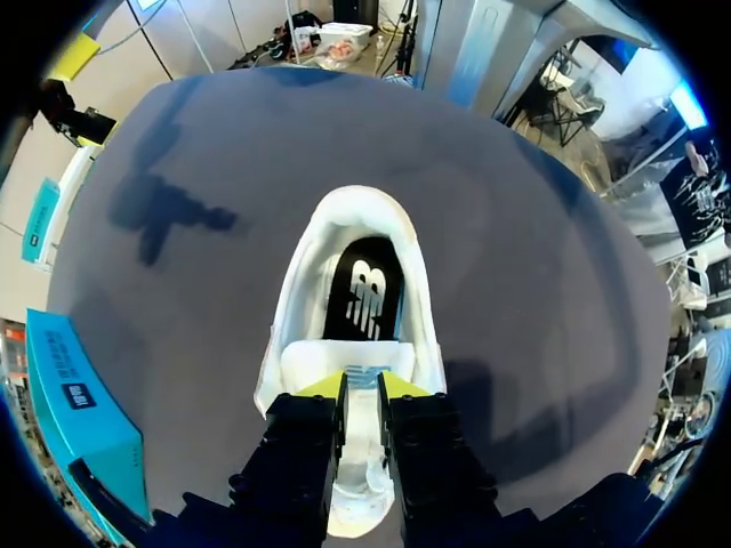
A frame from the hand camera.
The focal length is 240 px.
<question>Does the tongue near (344, 363) fall at a range of less than 2 inches from the camera? Return a boolean.</question>
<answer>false</answer>
<question>What is the direct line distance between point (423, 357) and point (497, 324)? Reply in plain English.</question>
<answer>Roughly 5.6 inches in a straight line.</answer>
<question>how far away is point (305, 162) from the camera in this shot
Reply in plain English.</question>
<answer>Around 9.8 inches.</answer>
<question>Give me the depth of point (393, 333). Reply in plain English.</question>
<answer>6.6 inches.</answer>
